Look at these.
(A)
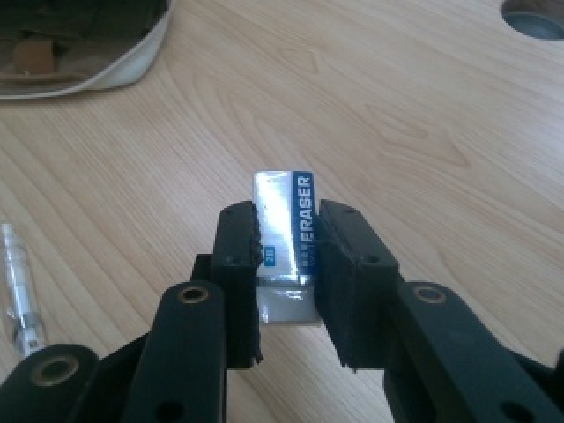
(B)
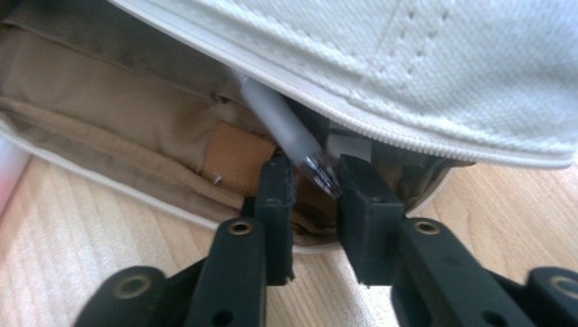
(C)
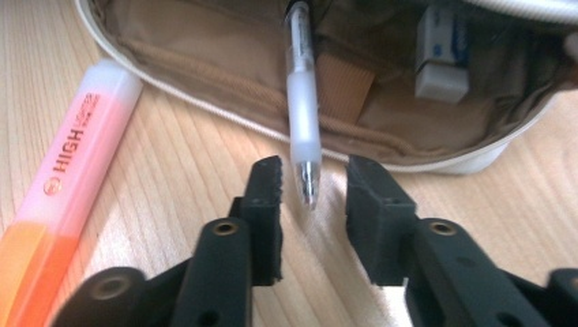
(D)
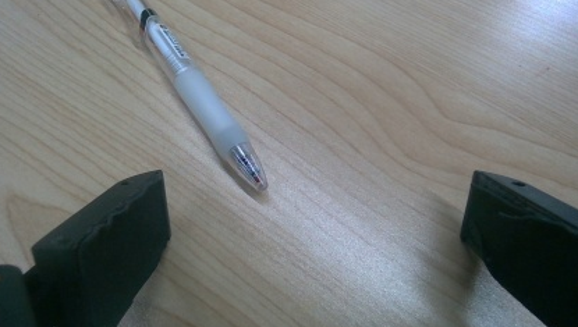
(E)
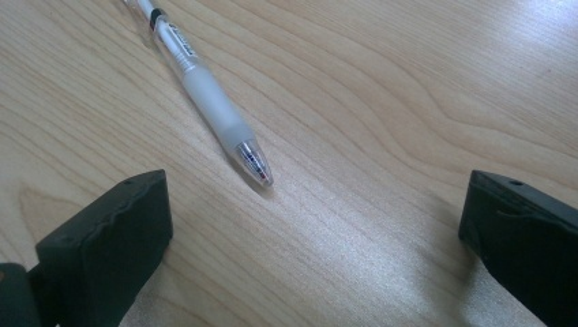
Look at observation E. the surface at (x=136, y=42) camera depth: 135 mm
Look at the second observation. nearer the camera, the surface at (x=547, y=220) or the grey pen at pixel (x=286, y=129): the grey pen at pixel (x=286, y=129)
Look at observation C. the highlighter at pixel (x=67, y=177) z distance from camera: 118 mm
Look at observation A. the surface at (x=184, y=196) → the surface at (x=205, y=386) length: 148 mm
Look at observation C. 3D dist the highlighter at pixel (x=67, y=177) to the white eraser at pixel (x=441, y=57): 158 mm
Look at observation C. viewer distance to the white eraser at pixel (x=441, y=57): 120 mm
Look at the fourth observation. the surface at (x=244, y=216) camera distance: 99 mm
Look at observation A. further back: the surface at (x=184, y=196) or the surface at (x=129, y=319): the surface at (x=184, y=196)
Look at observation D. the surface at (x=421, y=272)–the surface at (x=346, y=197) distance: 32 mm
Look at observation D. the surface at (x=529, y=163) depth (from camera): 108 mm
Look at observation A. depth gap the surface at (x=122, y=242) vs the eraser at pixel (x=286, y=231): 88 mm
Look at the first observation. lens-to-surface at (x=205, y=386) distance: 49 mm
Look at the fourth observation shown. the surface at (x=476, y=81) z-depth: 125 mm
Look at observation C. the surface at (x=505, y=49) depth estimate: 122 mm
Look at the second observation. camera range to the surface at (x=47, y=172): 127 mm
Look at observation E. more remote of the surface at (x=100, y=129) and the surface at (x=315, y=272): the surface at (x=100, y=129)
